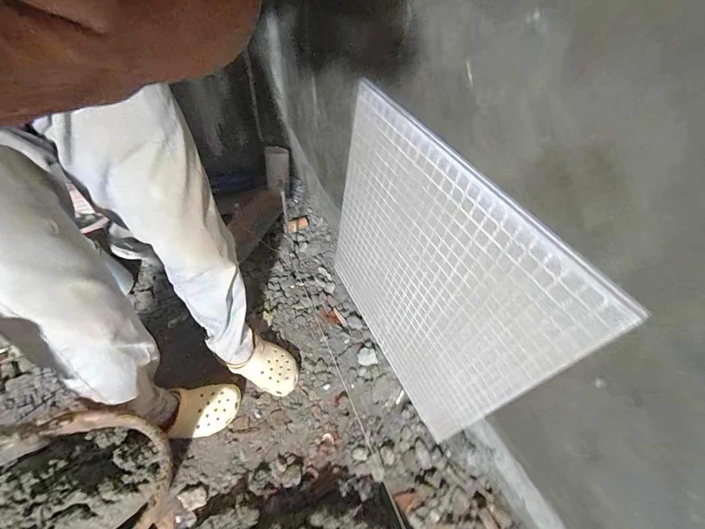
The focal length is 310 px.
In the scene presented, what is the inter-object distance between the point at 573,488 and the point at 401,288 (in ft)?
1.380

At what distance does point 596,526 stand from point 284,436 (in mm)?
595

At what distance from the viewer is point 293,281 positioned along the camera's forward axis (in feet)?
3.295

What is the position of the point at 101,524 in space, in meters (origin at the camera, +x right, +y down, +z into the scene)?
(-0.363, 0.375, 0.443)

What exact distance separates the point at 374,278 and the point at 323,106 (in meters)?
0.494

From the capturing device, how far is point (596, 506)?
0.420 m

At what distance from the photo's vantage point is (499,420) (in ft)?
1.781

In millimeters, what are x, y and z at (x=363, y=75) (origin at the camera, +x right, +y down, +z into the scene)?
(21, -369, 595)

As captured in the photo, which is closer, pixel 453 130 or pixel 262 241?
pixel 453 130

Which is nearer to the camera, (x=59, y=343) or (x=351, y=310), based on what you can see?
(x=59, y=343)

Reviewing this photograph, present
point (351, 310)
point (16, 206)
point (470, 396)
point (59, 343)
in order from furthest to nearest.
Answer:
point (351, 310) > point (470, 396) > point (59, 343) > point (16, 206)

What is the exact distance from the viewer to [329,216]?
1.092 metres

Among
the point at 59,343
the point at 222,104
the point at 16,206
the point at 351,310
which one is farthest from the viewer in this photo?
the point at 222,104

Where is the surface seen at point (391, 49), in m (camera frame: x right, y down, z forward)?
(0.065, -0.358, 0.509)

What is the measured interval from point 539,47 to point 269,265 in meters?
0.883

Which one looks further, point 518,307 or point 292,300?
point 292,300

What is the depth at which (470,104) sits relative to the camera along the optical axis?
416mm

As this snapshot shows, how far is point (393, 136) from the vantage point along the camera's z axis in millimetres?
566

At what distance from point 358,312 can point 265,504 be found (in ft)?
1.654

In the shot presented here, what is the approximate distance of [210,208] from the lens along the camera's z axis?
49.5 cm

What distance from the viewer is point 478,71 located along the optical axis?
392mm

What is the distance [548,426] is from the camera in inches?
17.80

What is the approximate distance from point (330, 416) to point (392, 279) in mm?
378
